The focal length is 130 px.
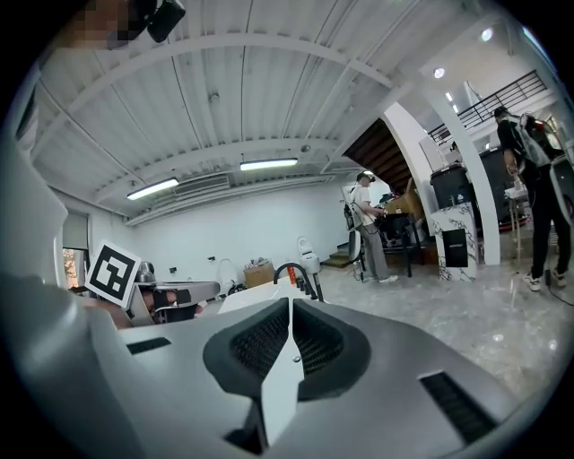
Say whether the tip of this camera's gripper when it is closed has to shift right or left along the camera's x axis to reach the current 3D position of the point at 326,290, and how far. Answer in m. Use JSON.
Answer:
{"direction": "right", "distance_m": 0.774}

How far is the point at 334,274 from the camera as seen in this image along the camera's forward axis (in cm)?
327.4

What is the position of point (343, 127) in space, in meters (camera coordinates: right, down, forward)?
(1.422, -2.579, 2.959)

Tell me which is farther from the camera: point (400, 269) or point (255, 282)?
point (255, 282)

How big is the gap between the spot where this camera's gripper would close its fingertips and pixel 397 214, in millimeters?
2687

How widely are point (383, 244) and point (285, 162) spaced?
119.58 inches

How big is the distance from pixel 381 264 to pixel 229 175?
4358mm

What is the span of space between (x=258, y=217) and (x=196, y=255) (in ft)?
7.683

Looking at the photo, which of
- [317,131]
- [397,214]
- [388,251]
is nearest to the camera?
[397,214]

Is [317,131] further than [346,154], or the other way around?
[346,154]

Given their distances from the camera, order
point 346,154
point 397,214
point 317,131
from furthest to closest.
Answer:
point 346,154
point 317,131
point 397,214

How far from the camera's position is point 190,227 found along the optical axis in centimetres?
381.9

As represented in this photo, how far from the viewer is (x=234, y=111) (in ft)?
6.111

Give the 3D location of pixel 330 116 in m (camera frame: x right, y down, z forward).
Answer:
(0.945, -2.493, 2.504)

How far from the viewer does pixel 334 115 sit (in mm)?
2489

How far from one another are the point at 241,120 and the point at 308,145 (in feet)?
4.941

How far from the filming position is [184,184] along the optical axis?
3.047m

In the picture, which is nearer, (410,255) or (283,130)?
(410,255)

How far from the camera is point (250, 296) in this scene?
1.476 meters

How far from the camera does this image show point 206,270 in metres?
3.724

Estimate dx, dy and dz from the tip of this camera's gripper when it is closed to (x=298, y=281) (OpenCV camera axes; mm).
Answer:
(107, 529, 1264)

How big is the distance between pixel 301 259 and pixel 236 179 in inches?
132.33

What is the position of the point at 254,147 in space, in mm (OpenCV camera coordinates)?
(-769, -1756, 2737)

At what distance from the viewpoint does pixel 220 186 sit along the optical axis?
11.757 feet

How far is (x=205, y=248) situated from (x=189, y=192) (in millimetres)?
1771

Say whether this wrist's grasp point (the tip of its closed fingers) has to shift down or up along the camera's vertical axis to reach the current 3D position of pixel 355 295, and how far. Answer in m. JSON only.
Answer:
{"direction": "down", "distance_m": 1.100}

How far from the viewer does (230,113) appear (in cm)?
186.9
